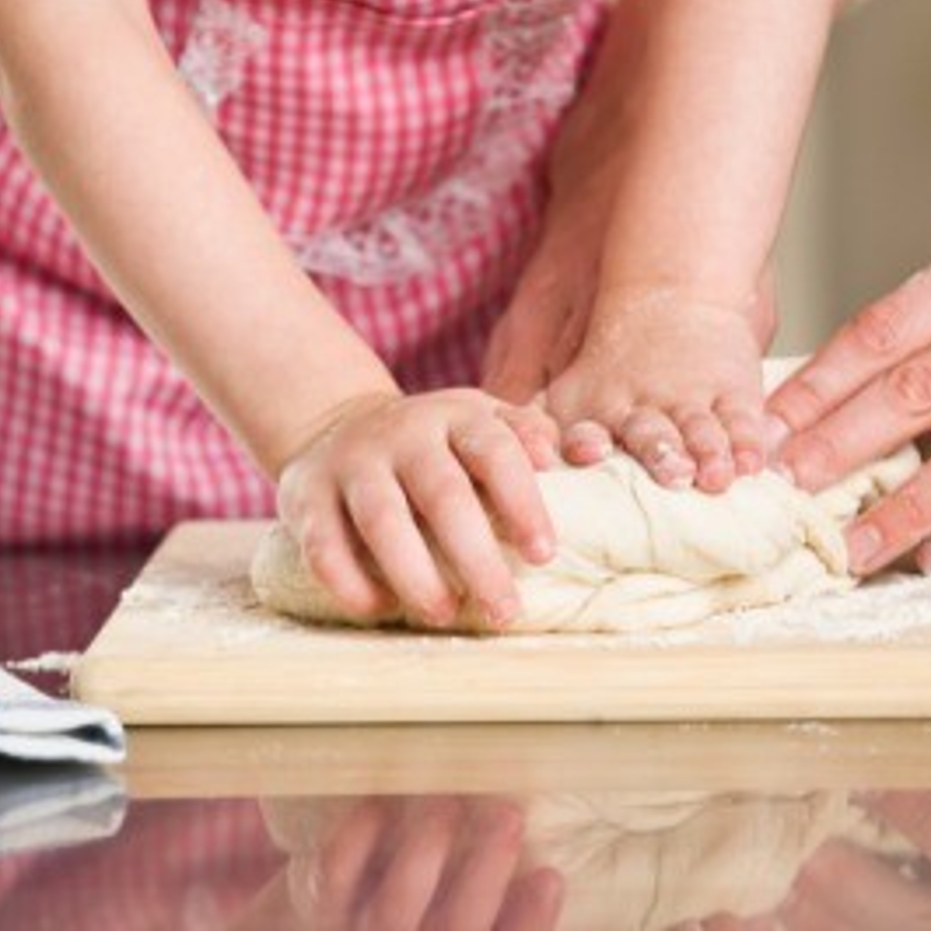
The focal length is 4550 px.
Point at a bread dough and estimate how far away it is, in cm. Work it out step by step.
Pixel: (645, 547)
Endpoints: (260, 596), (911, 470)
Apparent span = √((911 − 260)² + (596 − 470)²) = 663 px
True span ≈ 22.0 cm
Distance from the camera = focal length × true span / apparent span = 4550 × 22.0 / 663 = 151.0 cm
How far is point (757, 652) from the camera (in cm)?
143.5
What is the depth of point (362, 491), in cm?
148.2
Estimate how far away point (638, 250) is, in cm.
161.9
